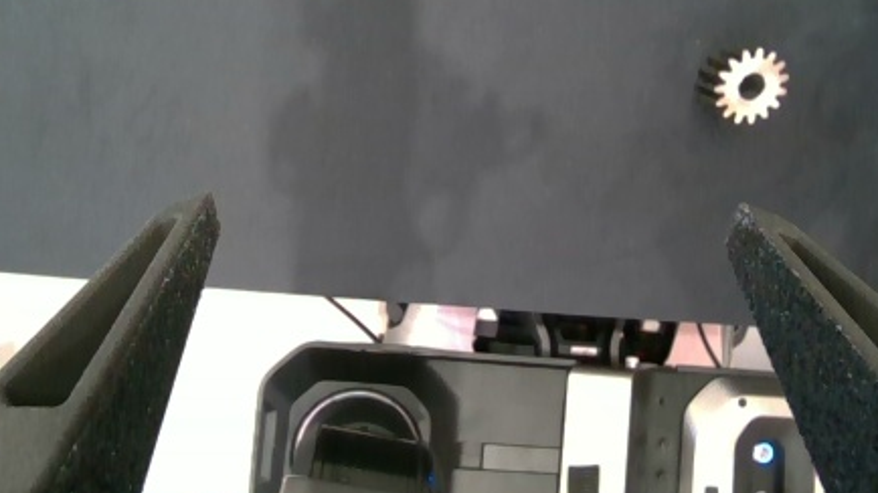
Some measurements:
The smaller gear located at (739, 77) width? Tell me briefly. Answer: The smaller gear located at (739, 77): about 4.4 cm.
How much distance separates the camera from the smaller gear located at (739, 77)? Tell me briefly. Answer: Around 36.3 cm.
